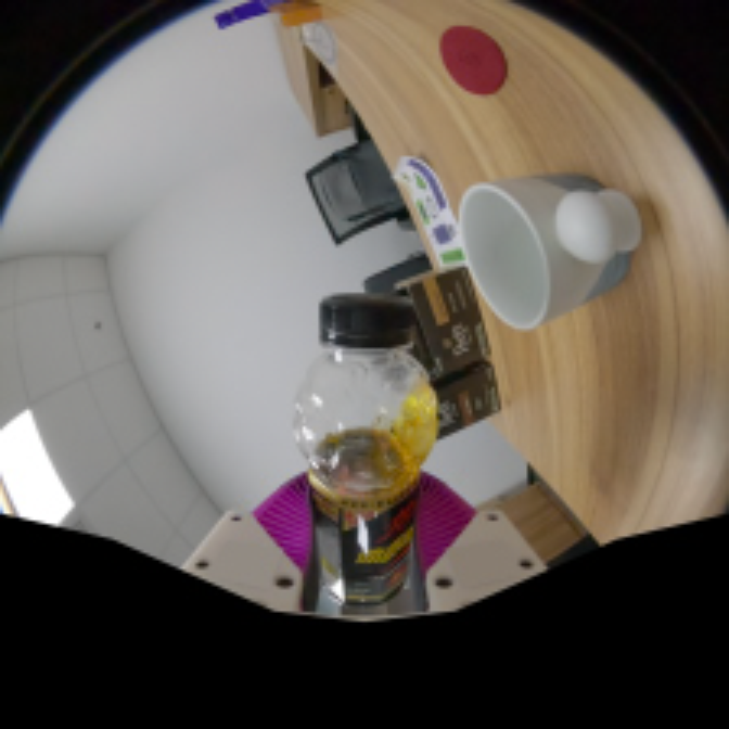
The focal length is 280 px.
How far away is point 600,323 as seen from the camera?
0.537 feet

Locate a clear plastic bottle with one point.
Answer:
(362, 440)

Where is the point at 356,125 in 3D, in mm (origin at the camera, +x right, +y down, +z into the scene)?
(-43, -1017, 890)

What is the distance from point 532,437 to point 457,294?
245 millimetres

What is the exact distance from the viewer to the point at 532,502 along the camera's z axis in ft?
5.814

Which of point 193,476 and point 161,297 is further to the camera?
point 193,476

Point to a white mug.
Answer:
[538, 248]

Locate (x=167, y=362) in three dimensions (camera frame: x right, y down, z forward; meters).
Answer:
(-1.407, 0.000, 1.654)

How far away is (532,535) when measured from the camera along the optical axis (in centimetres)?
148.6

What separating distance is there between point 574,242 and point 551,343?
19.7 centimetres

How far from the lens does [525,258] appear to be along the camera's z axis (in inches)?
6.34

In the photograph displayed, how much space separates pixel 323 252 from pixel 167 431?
1.774 metres

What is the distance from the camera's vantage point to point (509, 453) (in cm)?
197.2

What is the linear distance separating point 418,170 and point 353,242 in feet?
4.239

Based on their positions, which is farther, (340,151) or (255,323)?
(255,323)

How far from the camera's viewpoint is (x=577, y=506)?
0.827ft

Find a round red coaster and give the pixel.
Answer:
(476, 56)

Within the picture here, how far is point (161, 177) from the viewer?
1.134 meters

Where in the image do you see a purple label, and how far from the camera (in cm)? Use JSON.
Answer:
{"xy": [434, 222], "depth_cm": 41.7}

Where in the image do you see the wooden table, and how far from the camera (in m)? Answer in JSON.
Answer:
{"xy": [603, 375], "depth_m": 0.177}

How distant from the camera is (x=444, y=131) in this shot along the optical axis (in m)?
0.233

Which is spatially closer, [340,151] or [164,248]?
[340,151]
